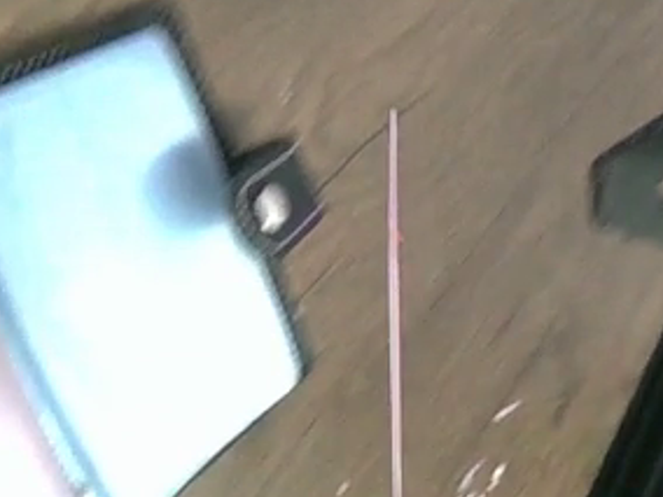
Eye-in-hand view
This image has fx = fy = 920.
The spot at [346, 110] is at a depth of 275 mm.
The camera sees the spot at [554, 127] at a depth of 373 mm.
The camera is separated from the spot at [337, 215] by 269 mm.
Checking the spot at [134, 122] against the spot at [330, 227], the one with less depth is the spot at [134, 122].
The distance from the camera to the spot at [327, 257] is 266 mm.
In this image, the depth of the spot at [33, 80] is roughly 191 mm.
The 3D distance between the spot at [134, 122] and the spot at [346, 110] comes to 84 mm.
